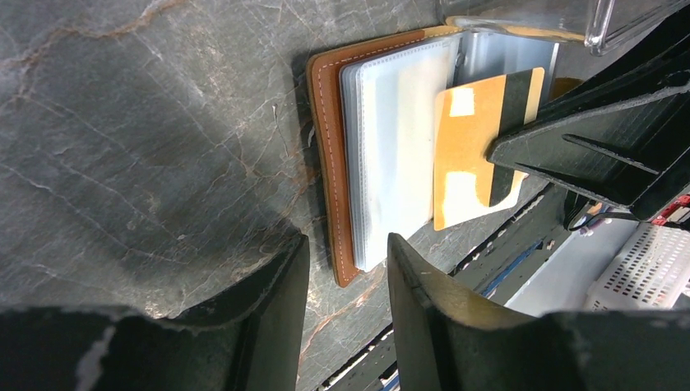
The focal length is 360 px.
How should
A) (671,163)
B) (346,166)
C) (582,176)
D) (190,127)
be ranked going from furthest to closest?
(582,176)
(671,163)
(346,166)
(190,127)

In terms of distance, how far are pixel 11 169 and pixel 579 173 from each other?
227mm

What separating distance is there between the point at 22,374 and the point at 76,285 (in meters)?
0.090

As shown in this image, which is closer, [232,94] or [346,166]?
[232,94]

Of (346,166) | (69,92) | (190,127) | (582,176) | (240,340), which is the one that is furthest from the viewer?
(582,176)

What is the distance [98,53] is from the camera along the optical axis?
3.36 inches

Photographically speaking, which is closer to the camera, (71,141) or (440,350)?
(440,350)

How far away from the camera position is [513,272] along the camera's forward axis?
331 millimetres

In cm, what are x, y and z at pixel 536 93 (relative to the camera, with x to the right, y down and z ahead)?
(9.3, -4.9, 17.0)

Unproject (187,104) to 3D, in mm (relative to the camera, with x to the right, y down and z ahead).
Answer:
(-45, -26, 102)

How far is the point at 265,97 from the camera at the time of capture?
0.378ft

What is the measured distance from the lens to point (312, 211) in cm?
14.8

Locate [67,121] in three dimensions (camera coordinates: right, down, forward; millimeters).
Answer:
(-68, -18, 87)

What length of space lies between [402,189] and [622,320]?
5.04 inches

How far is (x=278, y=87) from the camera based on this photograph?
0.383 ft

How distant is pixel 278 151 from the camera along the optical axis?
127mm

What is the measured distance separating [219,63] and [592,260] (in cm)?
65.0

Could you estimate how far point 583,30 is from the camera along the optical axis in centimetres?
10.5

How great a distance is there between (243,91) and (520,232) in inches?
11.02

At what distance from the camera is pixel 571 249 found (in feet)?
1.442

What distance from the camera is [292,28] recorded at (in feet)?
0.365

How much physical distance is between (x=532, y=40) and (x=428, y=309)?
157mm

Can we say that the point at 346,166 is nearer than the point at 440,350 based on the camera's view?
No
